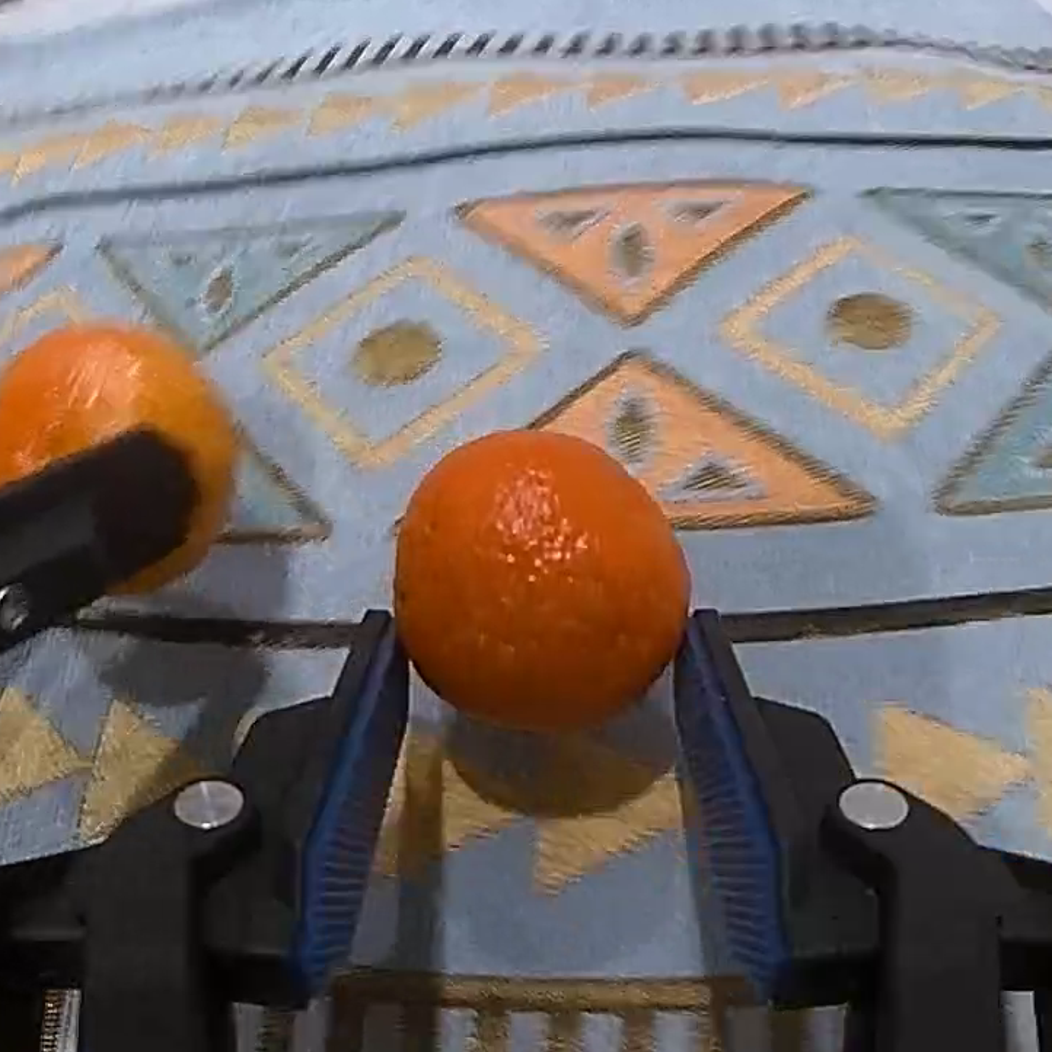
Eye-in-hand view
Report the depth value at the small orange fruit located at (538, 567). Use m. 0.108
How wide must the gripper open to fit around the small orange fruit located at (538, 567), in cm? 3.8
